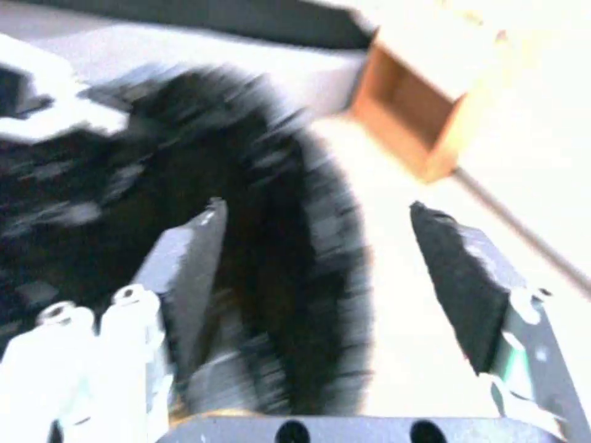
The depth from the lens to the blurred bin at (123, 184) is 259 mm.
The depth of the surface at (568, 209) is 1073 mm.
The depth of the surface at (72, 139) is 220 mm.
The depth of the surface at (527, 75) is 1088 mm.
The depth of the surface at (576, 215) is 1059 mm.
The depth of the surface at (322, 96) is 1162 mm.
